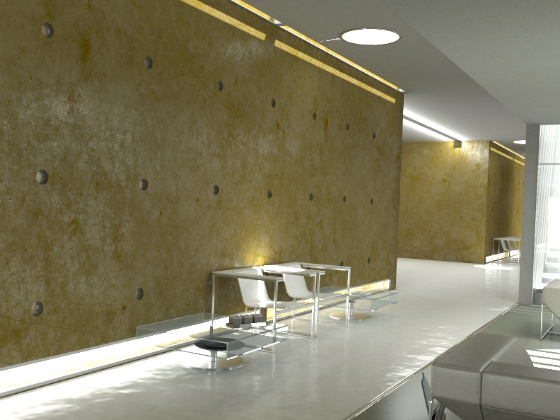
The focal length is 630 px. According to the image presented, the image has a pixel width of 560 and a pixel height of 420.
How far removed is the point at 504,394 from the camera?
2914mm

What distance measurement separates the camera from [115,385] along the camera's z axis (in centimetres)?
446

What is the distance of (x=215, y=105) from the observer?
5980mm

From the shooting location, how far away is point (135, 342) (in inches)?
200

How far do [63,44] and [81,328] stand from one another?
6.72ft

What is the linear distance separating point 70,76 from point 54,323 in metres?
1.75

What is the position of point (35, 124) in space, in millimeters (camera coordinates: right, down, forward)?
(-1642, -571, 4244)

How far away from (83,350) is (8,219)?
120cm

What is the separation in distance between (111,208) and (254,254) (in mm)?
2136

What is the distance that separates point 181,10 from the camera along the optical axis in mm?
5499

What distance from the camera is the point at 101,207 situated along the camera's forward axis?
479 centimetres

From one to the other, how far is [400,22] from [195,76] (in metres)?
2.33

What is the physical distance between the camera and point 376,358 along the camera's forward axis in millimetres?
5550

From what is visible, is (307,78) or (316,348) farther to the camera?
(307,78)

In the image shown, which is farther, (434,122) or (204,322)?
(434,122)

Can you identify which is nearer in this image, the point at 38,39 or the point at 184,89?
the point at 38,39

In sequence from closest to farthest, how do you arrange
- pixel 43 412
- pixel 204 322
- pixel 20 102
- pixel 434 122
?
pixel 43 412, pixel 20 102, pixel 204 322, pixel 434 122

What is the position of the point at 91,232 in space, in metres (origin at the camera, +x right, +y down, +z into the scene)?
(-1.40, 0.17, 4.71)

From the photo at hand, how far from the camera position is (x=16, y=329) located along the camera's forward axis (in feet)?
13.7

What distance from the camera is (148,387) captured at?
4.44 metres

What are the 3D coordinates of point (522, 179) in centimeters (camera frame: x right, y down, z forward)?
(839, -104, 2148)

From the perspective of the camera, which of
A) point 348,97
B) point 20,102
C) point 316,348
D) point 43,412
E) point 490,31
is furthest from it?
point 348,97

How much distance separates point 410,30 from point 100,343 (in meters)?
4.55
